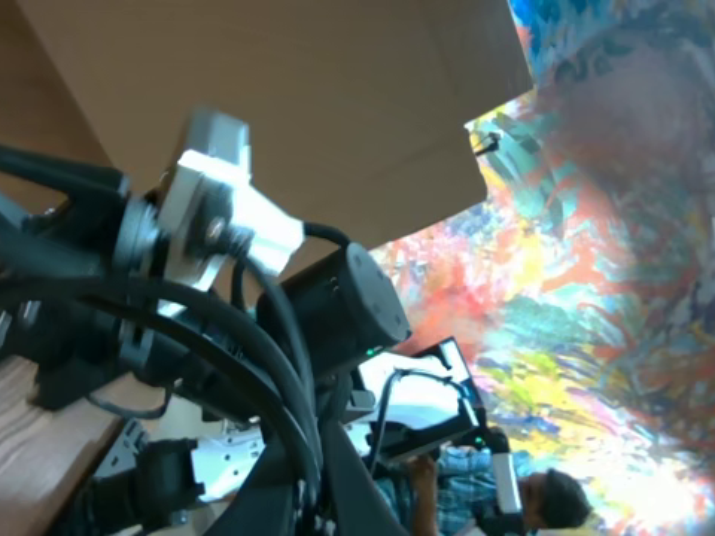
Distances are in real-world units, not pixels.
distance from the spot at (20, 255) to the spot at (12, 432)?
About 452mm
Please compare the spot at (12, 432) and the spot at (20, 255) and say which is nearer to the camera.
The spot at (20, 255)
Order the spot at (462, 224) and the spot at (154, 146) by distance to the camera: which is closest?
The spot at (154, 146)
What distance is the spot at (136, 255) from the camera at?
About 195mm
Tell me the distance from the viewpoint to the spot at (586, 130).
About 2351mm
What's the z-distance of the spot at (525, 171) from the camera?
About 2411mm
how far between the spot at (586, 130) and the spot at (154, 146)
About 2090mm
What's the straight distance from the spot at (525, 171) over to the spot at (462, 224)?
About 382mm
